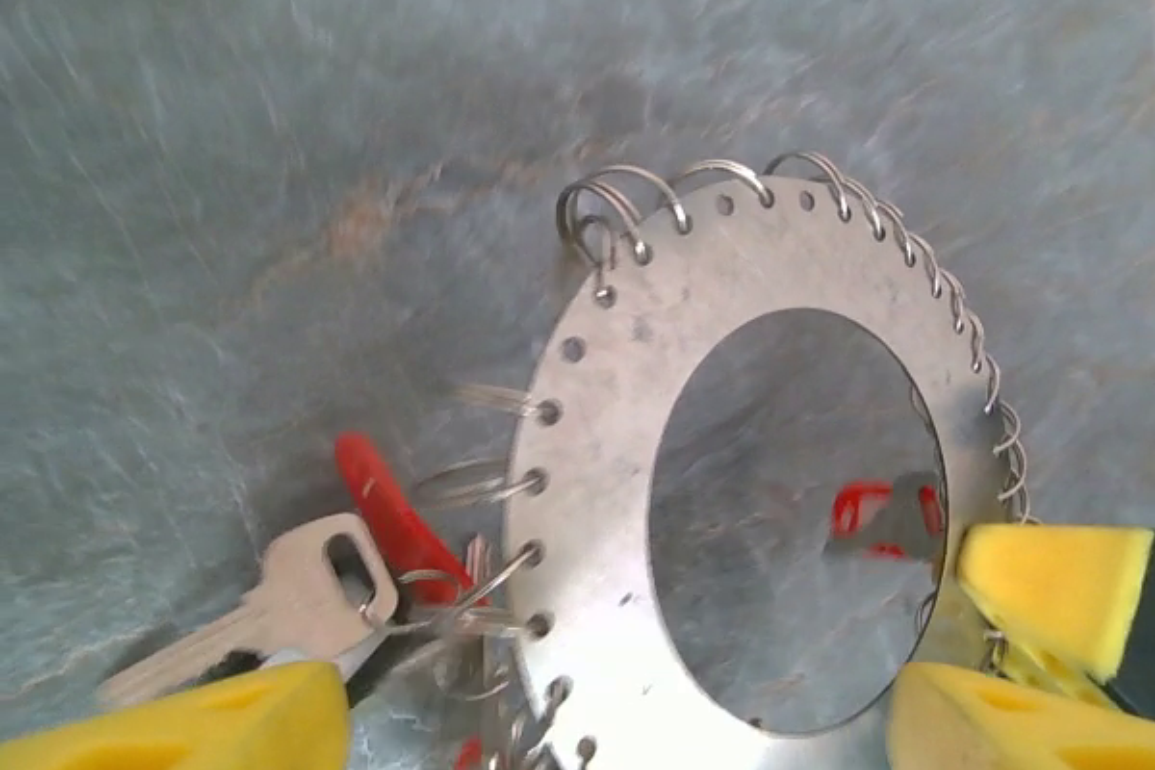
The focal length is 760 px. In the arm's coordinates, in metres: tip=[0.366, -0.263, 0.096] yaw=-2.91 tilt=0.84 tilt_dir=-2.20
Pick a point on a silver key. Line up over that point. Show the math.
Silver key: at (291, 618)
Spot straight below the gripper: (489, 651)
Error right in the picture: about -0.016 m
Error up in the picture: about 0.000 m
Picture right, in the arm's axes = (cos(yaw), sin(yaw)) = (cos(-2.91), sin(-2.91)) = (-0.973, -0.230)
Picture up, in the arm's axes = (-sin(yaw), cos(yaw)) = (0.230, -0.973)
Move = error right * picture right + error up * picture up = -0.016 * (-0.973, -0.230) + 0.000 * (0.230, -0.973) = (0.016, 0.004) m
New position = tip + move = (0.366, -0.263) + (0.016, 0.004) = (0.382, -0.259) m
Length of the move = sqrt(0.016^2 + 0.004^2) = 0.016 m
Lined up before the move (within 0.02 m)? 0.016 < 0.02, so yes
